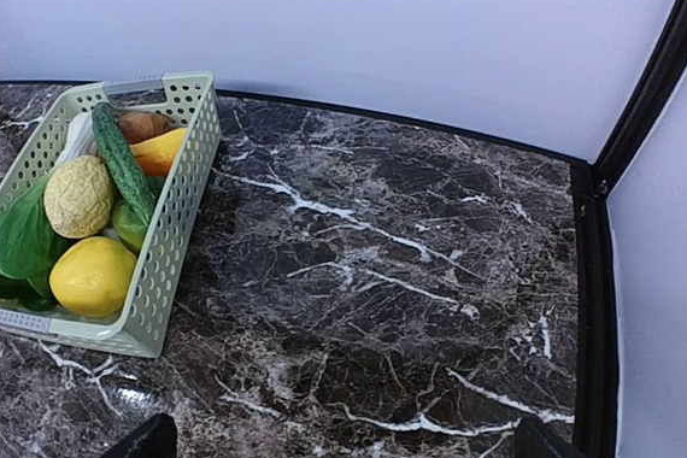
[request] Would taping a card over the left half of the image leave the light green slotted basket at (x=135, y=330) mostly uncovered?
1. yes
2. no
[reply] 2
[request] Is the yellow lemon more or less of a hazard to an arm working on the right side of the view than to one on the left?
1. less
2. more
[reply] 1
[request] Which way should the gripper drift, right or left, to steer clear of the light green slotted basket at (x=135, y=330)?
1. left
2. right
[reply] 2
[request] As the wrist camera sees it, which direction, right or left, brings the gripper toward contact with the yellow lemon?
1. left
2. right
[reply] 1
